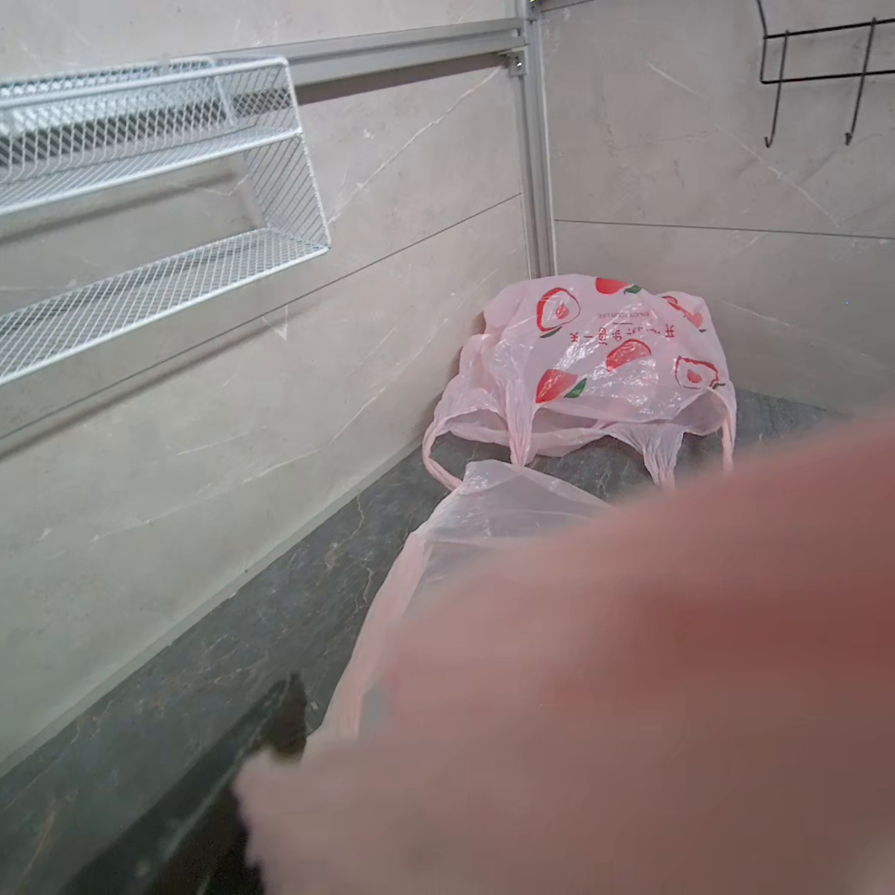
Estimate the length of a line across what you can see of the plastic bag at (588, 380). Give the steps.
True size ≈ 34.3 cm
Edge pixels: (450, 382), (728, 378)
Size in pixels = √((728 − 450)² + (382 − 378)²) = 278 px
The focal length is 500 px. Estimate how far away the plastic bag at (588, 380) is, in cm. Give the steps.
Depth = focal length × true size ÷ size in pixels = 500 × 34.3 ÷ 278 = 61.7 cm
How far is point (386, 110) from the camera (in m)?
0.57
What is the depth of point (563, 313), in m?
0.67
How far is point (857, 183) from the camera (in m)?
0.54
